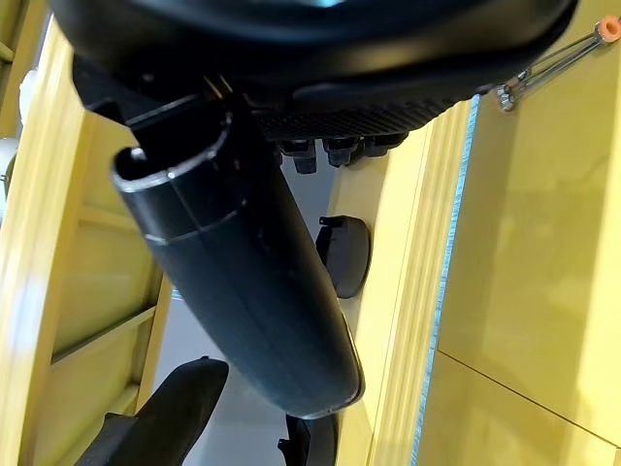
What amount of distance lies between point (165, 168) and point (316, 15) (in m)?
0.036

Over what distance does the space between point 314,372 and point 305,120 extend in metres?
0.061

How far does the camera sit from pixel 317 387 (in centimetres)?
7.8

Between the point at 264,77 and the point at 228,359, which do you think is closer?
the point at 264,77

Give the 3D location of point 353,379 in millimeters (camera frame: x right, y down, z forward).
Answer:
(13, 40, 85)

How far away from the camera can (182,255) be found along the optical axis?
0.056 m

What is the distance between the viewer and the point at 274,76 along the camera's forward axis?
0.050 m

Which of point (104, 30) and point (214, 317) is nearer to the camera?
point (104, 30)

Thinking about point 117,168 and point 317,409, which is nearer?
point 117,168

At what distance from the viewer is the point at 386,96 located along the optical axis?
53 millimetres

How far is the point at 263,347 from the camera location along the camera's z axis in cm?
6.8

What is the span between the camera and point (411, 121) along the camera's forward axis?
67 millimetres

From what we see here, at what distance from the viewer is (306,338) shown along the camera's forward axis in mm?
69

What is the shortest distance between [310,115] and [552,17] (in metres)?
0.045

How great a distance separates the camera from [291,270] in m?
0.062

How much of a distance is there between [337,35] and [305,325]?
5.6 cm

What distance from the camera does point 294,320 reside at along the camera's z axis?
66mm

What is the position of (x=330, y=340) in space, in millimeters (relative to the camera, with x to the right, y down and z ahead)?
(5, 25, 74)

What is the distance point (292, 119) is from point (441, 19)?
3.2 centimetres

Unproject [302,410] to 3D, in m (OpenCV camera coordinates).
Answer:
(-0.002, 0.048, 0.083)
